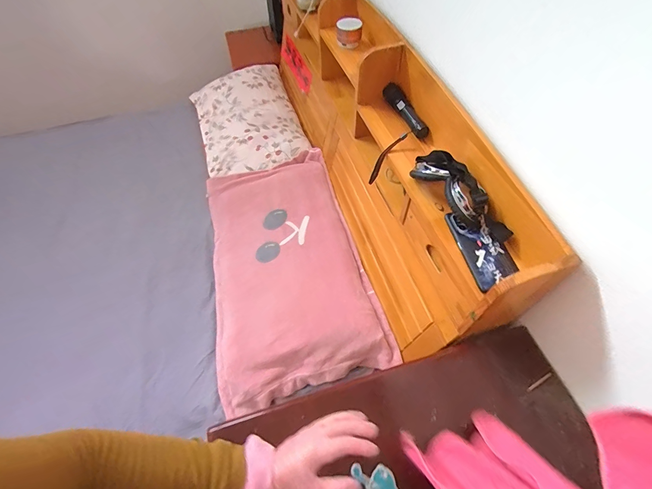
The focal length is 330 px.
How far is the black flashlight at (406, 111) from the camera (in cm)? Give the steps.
Edges: (385, 85), (428, 135)
Actual span ~ 15.4 cm
Apparent span = sqrt((428 - 385)**2 + (135 - 85)**2) = 66 px
Distance = focal length * actual span / apparent span = 330 * 15.4 / 66 = 77.0 cm
